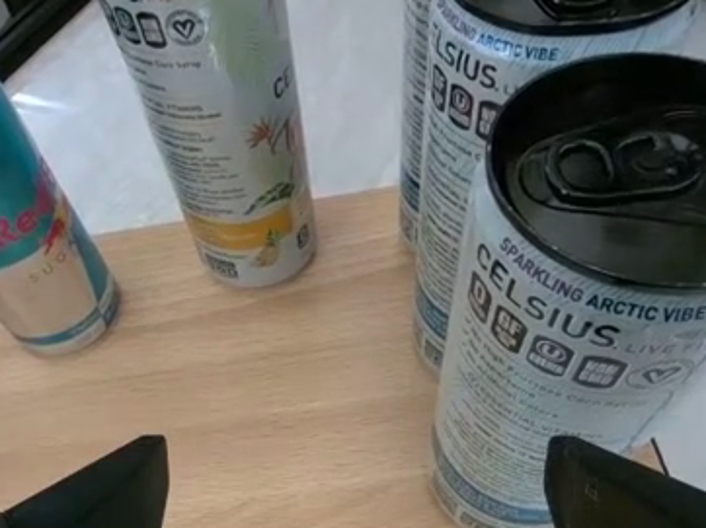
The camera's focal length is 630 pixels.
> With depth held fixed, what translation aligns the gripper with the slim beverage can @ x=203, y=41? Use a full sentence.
For the TCP to aim directly at the slim beverage can @ x=203, y=41, the required in-plane correction is 3.7 cm left and 7.8 cm up.
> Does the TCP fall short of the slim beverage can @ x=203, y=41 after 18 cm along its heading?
no
